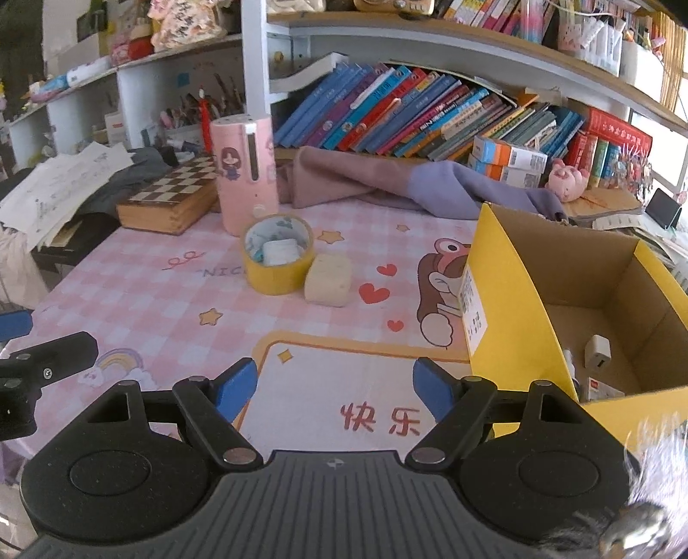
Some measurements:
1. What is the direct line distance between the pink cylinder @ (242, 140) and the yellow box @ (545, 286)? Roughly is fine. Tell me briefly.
Just about 40 centimetres.
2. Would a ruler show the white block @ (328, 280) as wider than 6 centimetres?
no
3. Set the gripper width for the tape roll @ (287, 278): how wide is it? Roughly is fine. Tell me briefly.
About 8 centimetres, judging by the image.
